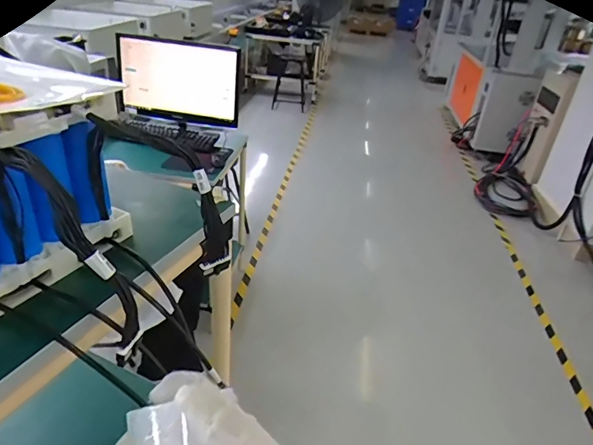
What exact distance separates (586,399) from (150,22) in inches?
104.56

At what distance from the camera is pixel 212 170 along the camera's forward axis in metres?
1.476

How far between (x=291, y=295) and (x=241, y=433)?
6.707ft

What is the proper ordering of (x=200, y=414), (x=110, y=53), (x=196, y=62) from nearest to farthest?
(x=200, y=414)
(x=196, y=62)
(x=110, y=53)

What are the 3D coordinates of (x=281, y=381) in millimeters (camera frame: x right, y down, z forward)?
(-75, 785, 2181)

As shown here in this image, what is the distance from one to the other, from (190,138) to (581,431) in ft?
5.872

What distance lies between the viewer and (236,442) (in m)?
0.228

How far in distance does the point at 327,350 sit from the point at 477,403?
2.325 feet

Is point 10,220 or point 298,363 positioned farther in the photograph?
point 298,363

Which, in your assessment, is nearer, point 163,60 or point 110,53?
point 163,60

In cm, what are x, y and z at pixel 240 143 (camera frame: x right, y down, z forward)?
(-22.2, -31.2, 175.2)

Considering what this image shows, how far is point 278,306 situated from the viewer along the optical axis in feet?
7.243

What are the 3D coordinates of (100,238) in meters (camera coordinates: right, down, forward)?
(-0.202, 0.016, 0.454)

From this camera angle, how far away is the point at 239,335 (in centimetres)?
213.4

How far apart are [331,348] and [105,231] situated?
1885mm

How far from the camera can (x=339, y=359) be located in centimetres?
218.4

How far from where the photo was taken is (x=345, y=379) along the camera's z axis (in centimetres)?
216.9

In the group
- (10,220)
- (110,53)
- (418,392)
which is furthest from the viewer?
(418,392)

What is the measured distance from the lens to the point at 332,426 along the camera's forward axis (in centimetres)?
215.1

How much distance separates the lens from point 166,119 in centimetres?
167.8

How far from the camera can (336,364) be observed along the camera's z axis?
85.98 inches

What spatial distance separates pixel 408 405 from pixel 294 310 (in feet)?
2.271

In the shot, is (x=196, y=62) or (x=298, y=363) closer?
(x=196, y=62)
